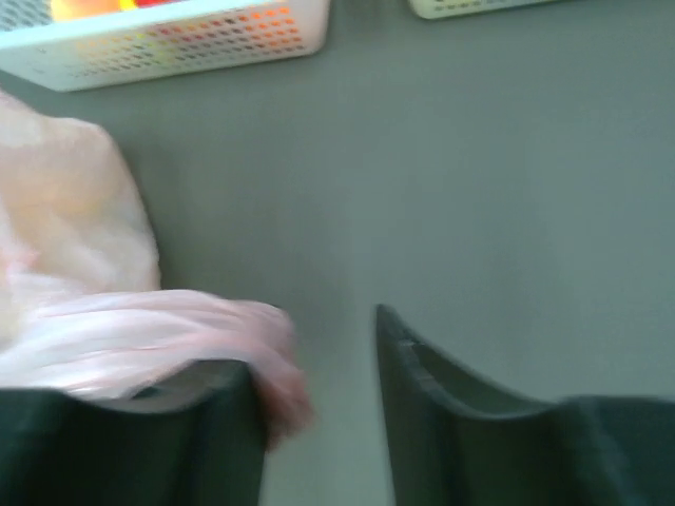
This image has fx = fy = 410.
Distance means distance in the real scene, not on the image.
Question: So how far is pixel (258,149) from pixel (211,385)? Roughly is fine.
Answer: about 31 cm

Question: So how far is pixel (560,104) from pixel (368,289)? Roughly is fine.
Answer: about 21 cm

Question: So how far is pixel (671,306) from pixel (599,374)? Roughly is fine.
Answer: about 7 cm

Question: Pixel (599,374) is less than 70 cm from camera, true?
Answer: yes

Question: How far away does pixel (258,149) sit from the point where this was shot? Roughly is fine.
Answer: about 36 cm

